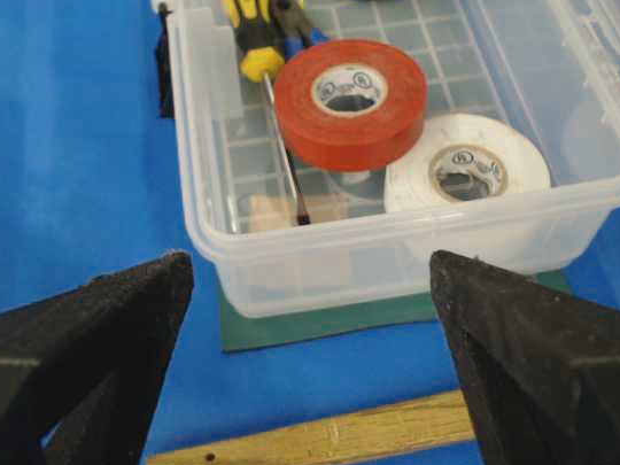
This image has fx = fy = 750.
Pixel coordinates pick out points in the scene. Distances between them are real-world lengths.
Work out how far the spot at x=7, y=257 is from the spot at x=596, y=340. No need to be exact. Tell me briefly.

About 339 mm apart.

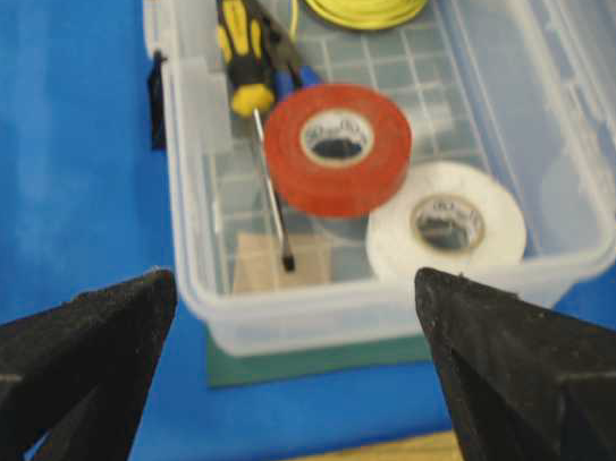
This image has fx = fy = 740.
Work out how far the spot at x=456, y=288 is from the spot at x=47, y=229. No need to be exact. Tell me briefly.

About 316 mm apart.

